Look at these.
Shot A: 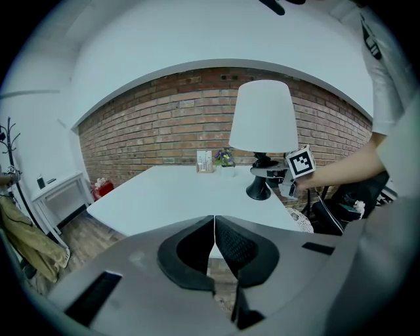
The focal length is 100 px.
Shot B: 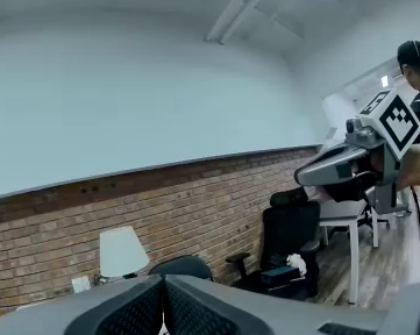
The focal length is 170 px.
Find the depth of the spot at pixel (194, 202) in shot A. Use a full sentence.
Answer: The camera sees the spot at pixel (194, 202) in shot A at a depth of 35.0 cm.
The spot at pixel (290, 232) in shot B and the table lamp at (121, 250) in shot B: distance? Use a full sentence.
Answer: The 3D distance between the spot at pixel (290, 232) in shot B and the table lamp at (121, 250) in shot B comes to 136.6 cm.
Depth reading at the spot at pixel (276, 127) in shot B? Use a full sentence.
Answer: The spot at pixel (276, 127) in shot B has a depth from the camera of 202.2 cm.
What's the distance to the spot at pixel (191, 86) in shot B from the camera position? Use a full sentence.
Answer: The z-distance from the camera to the spot at pixel (191, 86) in shot B is 144.8 cm.
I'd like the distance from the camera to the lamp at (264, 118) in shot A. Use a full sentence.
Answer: The lamp at (264, 118) in shot A lies at roughly 22.4 cm from the camera.
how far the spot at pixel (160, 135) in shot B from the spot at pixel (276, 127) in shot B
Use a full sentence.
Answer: A string stretched from the spot at pixel (160, 135) in shot B to the spot at pixel (276, 127) in shot B would measure 139.5 cm.
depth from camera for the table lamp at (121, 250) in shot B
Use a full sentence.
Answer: Looking through the camera, the table lamp at (121, 250) in shot B is about 56.9 cm away.
